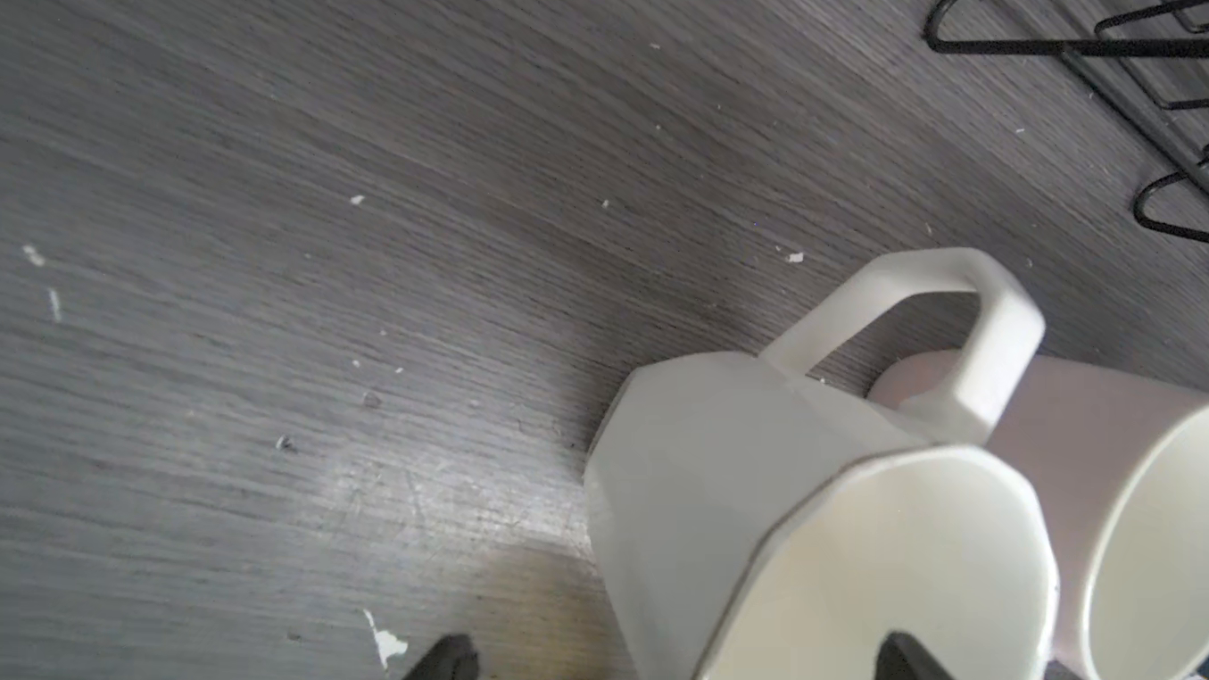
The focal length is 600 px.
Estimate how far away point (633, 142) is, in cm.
18.5
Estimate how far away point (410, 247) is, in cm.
16.7
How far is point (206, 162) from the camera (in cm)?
14.6
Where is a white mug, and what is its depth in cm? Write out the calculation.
Pixel: (1144, 460)
Opposite edges: (1083, 676), (1156, 381)
Apparent size = √((1156 - 1083)² + (676 - 381)²) = 304 px
Real size ≈ 7.4 cm
Distance = focal length × real size / apparent size = 600 × 7.4 / 304 = 14.6 cm
